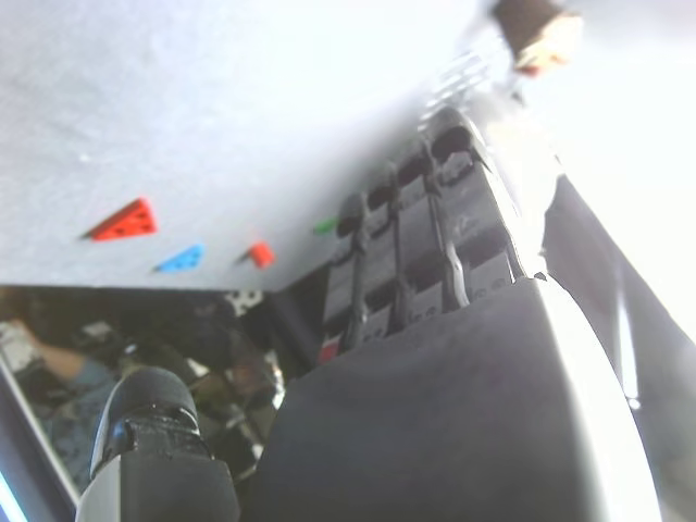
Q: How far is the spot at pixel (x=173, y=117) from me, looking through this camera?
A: 9.1in
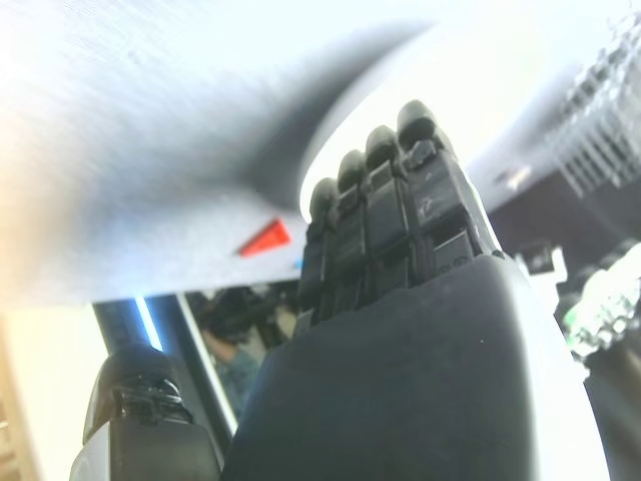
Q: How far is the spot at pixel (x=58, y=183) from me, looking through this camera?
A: 5.6in
